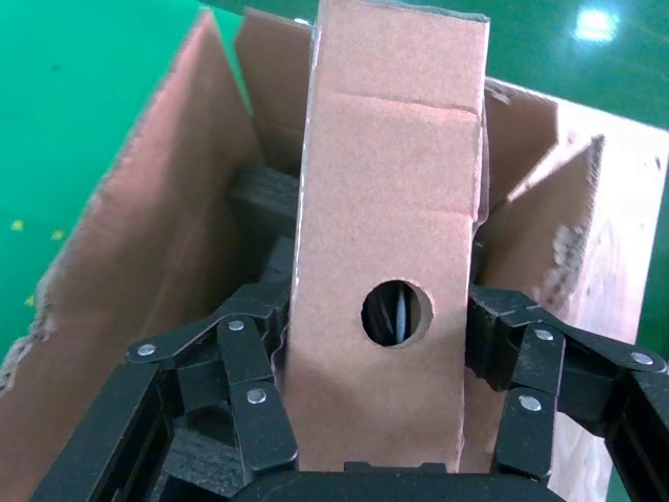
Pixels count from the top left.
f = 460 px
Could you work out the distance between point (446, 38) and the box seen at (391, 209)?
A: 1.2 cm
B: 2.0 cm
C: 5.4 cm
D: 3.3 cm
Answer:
C
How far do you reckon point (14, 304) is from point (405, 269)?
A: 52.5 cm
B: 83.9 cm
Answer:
A
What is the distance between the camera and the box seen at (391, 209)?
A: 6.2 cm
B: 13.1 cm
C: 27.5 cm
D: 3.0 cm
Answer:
B
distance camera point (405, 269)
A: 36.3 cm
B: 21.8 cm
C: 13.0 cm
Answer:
C
